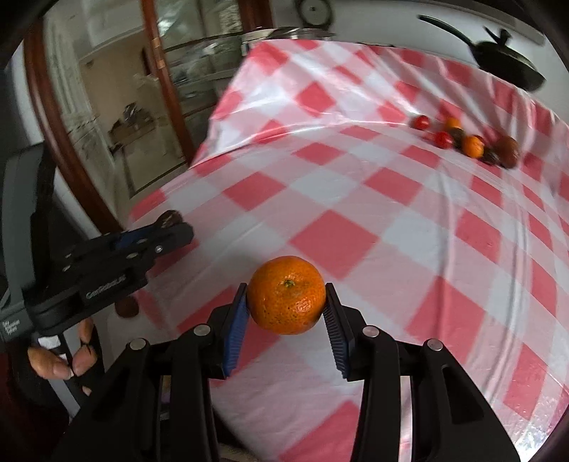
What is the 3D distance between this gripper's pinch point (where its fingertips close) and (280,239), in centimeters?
6.6

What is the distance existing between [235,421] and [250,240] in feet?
0.47

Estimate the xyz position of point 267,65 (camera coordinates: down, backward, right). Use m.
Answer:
(-0.275, -0.275, -0.030)

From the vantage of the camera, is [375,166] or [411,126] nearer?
[375,166]

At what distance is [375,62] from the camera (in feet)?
1.16

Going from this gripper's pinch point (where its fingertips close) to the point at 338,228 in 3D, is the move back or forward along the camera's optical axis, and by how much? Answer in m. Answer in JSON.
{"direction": "forward", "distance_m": 0.056}

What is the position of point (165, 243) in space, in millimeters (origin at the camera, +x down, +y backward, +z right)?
(5, -143, -87)

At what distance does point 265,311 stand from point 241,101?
31.8 centimetres

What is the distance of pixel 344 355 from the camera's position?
0.07 meters

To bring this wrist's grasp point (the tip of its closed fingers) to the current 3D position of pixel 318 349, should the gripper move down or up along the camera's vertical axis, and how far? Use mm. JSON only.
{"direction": "down", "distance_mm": 33}

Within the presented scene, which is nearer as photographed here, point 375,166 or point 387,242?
point 387,242

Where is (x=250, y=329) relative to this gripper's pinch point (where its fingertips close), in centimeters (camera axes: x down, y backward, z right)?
(2.5, -0.5, -2.4)

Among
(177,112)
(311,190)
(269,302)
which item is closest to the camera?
(269,302)

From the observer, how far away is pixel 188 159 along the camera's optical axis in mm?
1349

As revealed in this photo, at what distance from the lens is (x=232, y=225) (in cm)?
20.4

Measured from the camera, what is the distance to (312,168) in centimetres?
25.5

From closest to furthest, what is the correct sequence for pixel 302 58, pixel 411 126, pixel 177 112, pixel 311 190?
pixel 311 190, pixel 302 58, pixel 411 126, pixel 177 112

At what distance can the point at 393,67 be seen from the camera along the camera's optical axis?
1.130 feet

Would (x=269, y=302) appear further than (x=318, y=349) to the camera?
No

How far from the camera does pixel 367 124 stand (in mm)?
353

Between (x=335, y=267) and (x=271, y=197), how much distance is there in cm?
10.7

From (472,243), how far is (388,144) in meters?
0.21

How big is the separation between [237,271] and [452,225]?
206 millimetres

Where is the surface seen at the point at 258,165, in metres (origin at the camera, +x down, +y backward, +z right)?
(-0.094, -0.278, -0.036)

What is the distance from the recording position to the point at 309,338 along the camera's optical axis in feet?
0.41

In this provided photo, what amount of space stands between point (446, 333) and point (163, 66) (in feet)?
5.02

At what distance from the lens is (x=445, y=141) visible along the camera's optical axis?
270 millimetres
